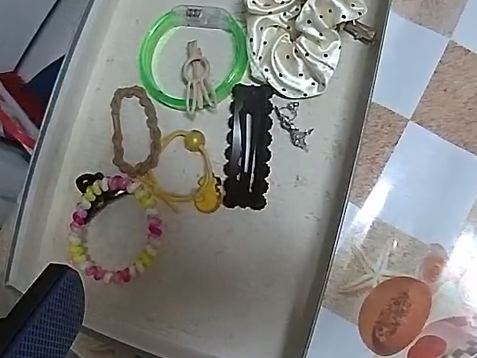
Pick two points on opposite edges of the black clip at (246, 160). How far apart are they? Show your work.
Physical size ≈ 7.9 cm
Endpoints: (243, 208), (253, 86)
Apparent size = √((253 − 243)² + (208 − 86)²) = 122 px
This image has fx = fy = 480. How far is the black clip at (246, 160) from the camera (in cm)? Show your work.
Distance from the camera = focal length × physical size ÷ apparent size = 480 × 7.9 ÷ 122 = 31.1 cm
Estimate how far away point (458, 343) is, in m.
0.274
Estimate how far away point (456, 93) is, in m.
0.314
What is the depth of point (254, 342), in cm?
29.0
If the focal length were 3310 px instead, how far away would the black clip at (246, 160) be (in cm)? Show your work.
Distance from the camera = focal length × physical size ÷ apparent size = 3310 × 7.9 ÷ 122 = 214.3 cm
